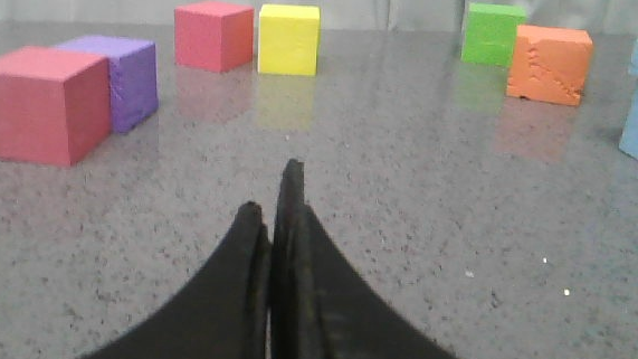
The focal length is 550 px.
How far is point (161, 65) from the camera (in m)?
0.577
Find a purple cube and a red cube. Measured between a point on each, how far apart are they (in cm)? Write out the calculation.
Purple cube: pixel (118, 79), depth ≈ 39.1 cm
Red cube: pixel (41, 104), depth ≈ 33.8 cm
Offset across the image ≈ 3.6 cm
Depth offset = 39.1 - 33.8 = 5.3 cm
Distance = √(offset across the image² + depth offset²) = √(3.6² + 5.3²) = 6.4 cm
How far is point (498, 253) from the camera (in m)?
0.285
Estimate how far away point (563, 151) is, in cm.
41.1
